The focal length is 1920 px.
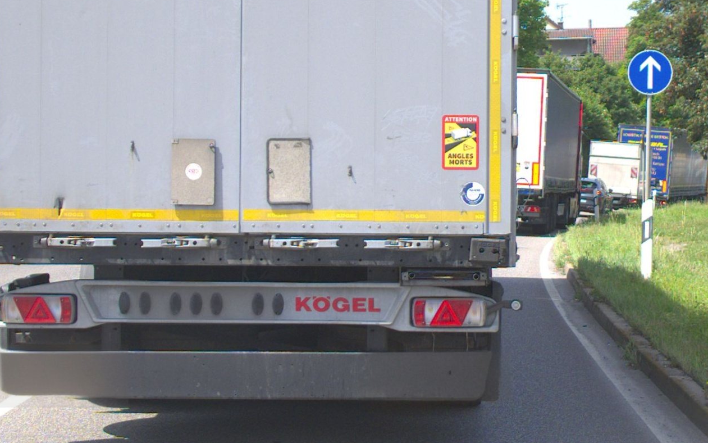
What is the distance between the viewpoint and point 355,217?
8.80 metres

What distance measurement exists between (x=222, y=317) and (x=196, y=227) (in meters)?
0.48

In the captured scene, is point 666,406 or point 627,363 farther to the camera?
point 627,363

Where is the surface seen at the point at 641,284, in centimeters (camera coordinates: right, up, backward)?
(309, -67, -2064)

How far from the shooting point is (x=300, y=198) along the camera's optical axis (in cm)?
911

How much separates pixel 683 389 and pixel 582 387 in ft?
3.33

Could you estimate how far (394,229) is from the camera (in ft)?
28.9

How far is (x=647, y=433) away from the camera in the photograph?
10.8 metres

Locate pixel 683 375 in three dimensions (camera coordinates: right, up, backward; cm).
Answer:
(216, -100, -1258)

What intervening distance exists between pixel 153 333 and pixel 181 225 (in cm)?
86

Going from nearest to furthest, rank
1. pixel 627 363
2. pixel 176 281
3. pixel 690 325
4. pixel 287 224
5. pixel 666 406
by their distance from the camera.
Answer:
pixel 287 224
pixel 176 281
pixel 666 406
pixel 627 363
pixel 690 325

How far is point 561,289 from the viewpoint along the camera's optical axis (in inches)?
914

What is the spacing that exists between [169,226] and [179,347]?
45.4 inches

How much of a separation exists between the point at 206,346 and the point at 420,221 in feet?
5.56

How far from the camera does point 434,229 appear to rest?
878 centimetres

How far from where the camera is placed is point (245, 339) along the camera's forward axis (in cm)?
1008

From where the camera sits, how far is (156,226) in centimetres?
885

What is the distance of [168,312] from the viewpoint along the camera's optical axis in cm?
905

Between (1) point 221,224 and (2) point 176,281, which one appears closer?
(1) point 221,224

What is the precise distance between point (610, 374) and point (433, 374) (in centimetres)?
513

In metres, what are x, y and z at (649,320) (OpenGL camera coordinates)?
(2.53, -0.84, -16.45)

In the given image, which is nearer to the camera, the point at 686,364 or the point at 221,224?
the point at 221,224

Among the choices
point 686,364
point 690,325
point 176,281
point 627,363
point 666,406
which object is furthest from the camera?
point 690,325
